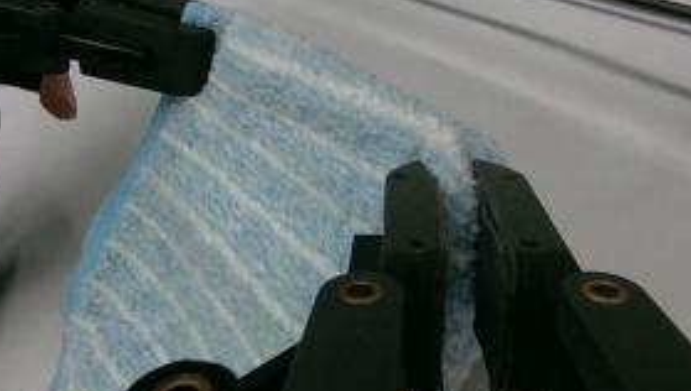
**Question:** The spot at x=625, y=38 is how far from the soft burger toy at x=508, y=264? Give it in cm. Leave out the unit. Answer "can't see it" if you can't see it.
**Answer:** can't see it

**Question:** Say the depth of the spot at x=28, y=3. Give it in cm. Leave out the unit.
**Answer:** 16.7

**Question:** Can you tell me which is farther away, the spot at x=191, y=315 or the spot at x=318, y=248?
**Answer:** spot at x=191, y=315

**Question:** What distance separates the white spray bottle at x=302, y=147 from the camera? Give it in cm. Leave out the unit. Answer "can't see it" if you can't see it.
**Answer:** can't see it

